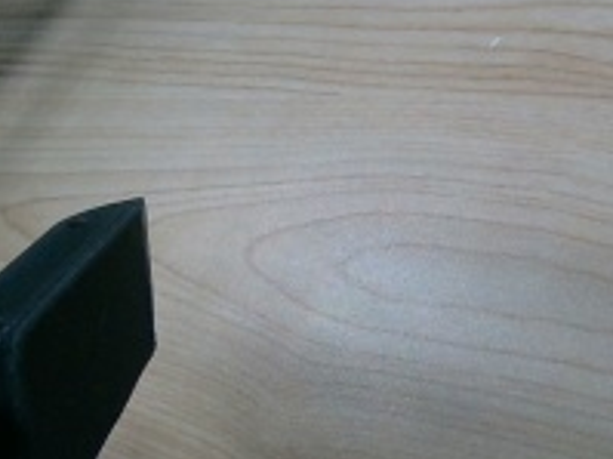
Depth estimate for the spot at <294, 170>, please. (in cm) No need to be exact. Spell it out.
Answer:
fifteen centimetres
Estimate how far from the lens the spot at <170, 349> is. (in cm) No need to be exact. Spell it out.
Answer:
fourteen centimetres
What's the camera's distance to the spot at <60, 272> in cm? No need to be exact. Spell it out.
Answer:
eight centimetres
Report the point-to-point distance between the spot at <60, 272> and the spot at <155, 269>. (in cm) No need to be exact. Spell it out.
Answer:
seven centimetres
